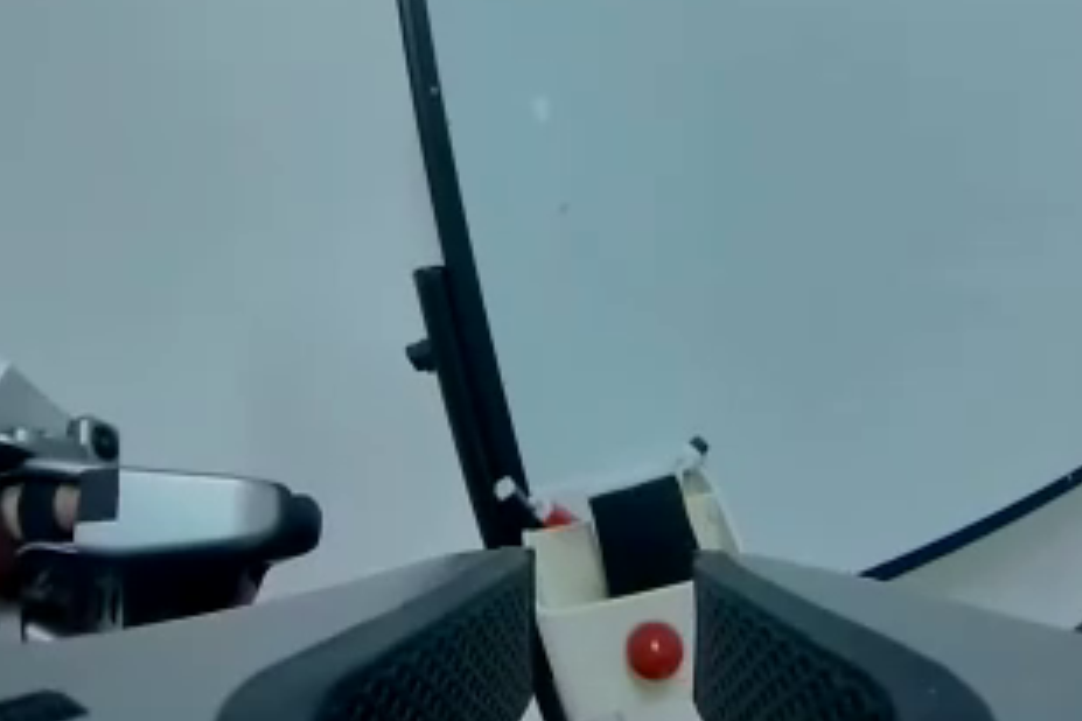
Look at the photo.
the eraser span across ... 5.0 centimetres
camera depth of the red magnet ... 24.1 centimetres
